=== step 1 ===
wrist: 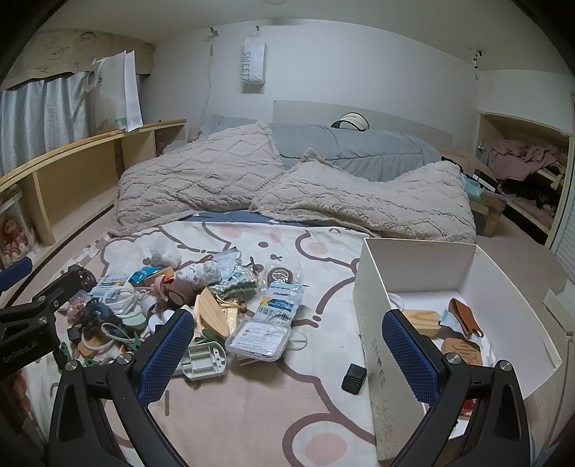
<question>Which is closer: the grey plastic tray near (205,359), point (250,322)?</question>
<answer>The grey plastic tray near (205,359), I think.</answer>
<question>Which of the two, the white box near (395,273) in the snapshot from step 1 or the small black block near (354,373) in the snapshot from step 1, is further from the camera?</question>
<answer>The white box is the farther one.</answer>
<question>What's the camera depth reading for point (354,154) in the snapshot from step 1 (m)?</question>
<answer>Somewhere near 0.857 metres.</answer>
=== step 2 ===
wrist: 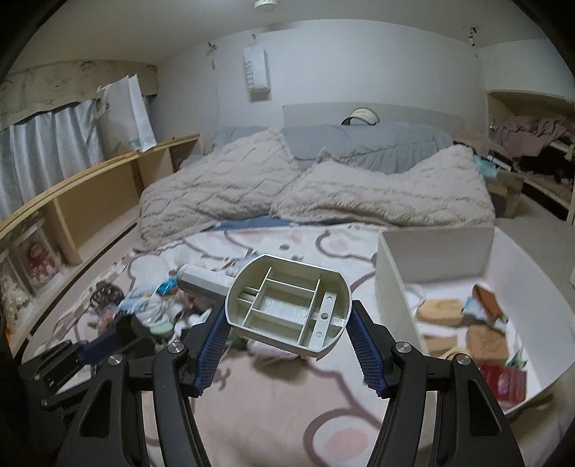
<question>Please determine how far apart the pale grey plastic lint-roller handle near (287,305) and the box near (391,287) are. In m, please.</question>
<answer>approx 0.192 metres</answer>
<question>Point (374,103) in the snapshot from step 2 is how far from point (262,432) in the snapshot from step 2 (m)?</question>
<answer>They're about 1.390 metres apart.</answer>
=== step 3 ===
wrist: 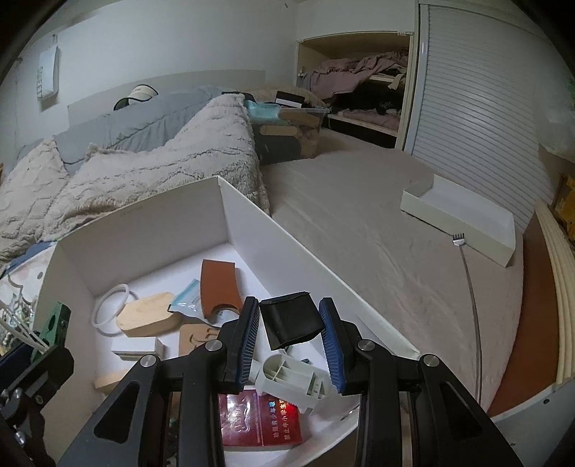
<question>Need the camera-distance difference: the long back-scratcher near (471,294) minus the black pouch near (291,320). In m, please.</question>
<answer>Looks like 0.176 metres.</answer>
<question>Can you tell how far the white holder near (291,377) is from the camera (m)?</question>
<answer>Close to 0.168 metres.</answer>
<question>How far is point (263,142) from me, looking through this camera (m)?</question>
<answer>0.644 metres from the camera.</answer>
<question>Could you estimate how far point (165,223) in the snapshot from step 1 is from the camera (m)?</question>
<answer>About 0.579 metres.</answer>
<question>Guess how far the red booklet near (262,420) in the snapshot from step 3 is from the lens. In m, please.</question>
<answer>About 0.142 metres.</answer>
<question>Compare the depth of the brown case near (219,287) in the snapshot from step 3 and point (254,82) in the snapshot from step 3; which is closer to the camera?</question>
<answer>The brown case near (219,287) in the snapshot from step 3 is nearer.</answer>
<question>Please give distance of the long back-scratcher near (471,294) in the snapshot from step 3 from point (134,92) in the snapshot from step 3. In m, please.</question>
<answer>About 1.271 metres.</answer>
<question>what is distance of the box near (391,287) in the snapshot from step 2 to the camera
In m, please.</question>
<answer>Looks like 0.254 metres.</answer>
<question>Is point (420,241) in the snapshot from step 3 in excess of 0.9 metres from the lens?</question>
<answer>No.</answer>
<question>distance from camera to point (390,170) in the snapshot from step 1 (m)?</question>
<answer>The depth is 0.843 metres.</answer>
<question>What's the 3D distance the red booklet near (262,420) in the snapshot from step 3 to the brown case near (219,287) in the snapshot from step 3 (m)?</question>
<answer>roughly 0.152 metres</answer>
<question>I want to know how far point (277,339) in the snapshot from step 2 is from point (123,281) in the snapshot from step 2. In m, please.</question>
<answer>Straight line: 0.548 metres.</answer>
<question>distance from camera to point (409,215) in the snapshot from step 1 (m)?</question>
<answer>It's roughly 0.509 metres from the lens.</answer>
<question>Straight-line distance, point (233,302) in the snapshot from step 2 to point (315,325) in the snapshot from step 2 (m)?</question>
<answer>0.044 metres</answer>
